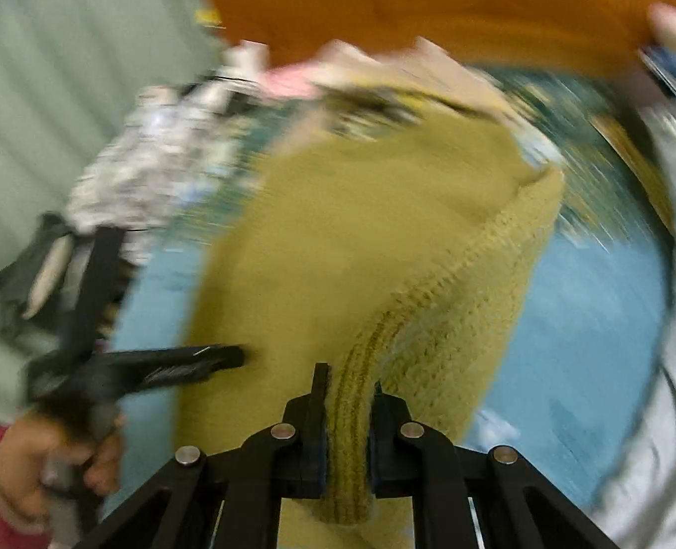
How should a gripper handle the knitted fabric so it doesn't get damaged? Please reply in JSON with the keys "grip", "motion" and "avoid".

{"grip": "gentle pinch on a thick fold", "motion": "lift slowly and smoothly", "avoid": "snagging or stretching the stitches"}

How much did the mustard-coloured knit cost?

Can't tell from the photo.

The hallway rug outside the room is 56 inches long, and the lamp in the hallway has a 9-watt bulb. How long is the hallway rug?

The hallway rug is 56 inches long.

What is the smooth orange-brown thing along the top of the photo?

It looks like a wooden headboard.

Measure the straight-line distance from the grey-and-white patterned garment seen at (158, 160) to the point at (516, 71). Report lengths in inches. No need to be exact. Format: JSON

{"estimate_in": 30}

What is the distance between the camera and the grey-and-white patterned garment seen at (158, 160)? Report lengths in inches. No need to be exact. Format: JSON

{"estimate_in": 20}

